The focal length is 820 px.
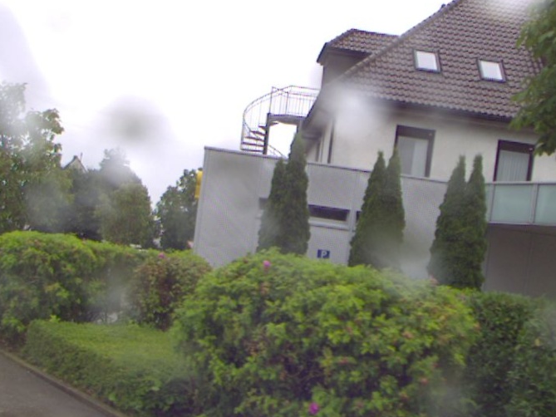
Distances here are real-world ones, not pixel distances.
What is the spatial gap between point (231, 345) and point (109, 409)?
1.79m

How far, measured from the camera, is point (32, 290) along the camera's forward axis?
10194 mm

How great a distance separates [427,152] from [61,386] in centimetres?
1906

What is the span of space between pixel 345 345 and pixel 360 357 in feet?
0.94

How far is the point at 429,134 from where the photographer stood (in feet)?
84.3

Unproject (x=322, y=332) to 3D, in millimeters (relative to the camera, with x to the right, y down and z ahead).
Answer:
(320, 875, 5950)

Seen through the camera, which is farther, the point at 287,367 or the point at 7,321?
the point at 7,321

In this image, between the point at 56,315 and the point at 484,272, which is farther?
the point at 484,272

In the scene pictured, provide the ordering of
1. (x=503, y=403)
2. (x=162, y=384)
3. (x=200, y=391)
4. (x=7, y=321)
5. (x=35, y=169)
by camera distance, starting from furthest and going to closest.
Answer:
(x=35, y=169) → (x=7, y=321) → (x=503, y=403) → (x=162, y=384) → (x=200, y=391)

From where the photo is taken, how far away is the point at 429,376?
562 cm

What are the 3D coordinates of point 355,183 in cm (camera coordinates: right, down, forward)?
(188, -55, 2031)

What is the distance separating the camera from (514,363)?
8.21 metres

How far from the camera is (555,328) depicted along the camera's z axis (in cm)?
710

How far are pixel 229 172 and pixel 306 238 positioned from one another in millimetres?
3773

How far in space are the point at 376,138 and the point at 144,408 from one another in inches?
748

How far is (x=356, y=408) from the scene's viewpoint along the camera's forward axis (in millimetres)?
5675

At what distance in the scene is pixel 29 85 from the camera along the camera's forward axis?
16378mm

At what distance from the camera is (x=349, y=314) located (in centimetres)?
595

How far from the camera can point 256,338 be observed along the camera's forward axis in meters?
6.36

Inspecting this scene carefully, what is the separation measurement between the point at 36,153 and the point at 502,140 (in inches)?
599

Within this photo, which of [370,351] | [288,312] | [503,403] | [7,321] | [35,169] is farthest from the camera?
[35,169]

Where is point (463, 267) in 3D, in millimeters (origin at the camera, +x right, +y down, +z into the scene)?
(3922, 1229, 17459)

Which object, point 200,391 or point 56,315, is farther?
point 56,315
